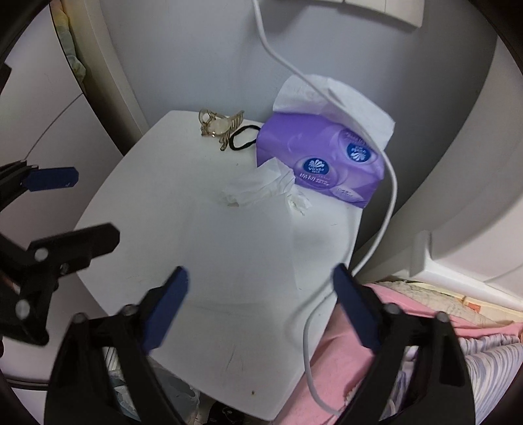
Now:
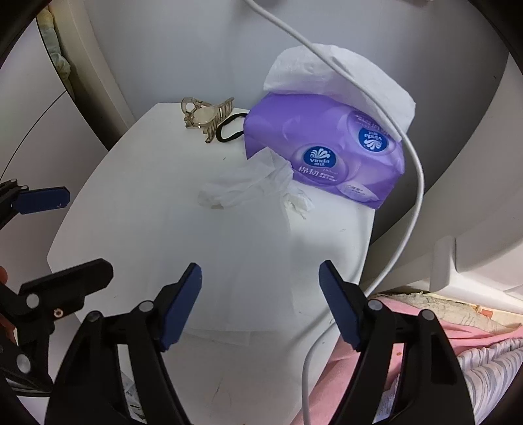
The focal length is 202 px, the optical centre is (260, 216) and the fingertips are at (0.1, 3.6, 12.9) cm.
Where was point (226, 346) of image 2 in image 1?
[239, 318]
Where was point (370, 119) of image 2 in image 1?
[357, 136]
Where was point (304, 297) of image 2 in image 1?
[304, 277]
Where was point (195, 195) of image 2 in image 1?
[213, 194]
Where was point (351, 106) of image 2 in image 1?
[342, 125]
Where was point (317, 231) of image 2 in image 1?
[313, 225]
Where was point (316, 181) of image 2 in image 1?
[314, 185]
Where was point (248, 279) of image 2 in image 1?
[259, 262]
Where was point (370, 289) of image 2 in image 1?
[354, 271]
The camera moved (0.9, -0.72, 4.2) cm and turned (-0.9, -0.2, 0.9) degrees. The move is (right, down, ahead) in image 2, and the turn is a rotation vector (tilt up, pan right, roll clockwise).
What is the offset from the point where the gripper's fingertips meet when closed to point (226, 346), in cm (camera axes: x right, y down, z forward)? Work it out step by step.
In image 1: (239, 318)
Lens distortion: too large to triangulate
Estimated depth ≈ 12.8 cm
Right of the camera ≈ -2.6 cm
Down from the camera ≈ 9.9 cm
From the fingertips = (right, down, depth) − fingertips = (-2.6, 9.9, 12.8) − (0.1, 3.6, 12.9) = (-2.7, 6.3, -0.1) cm
Between the fingers? no
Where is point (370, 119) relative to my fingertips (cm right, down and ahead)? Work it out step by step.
In image 1: (357, 136)
Lens distortion: too large to triangulate
Estimated depth ≈ 12.9 cm
Right of the camera ≈ 8.7 cm
Down from the camera ≈ -7.7 cm
From the fingertips = (right, down, depth) − fingertips = (8.7, -7.7, 12.9) − (0.1, 3.6, 12.9) = (8.6, -11.3, 0.0) cm
Between the fingers? no
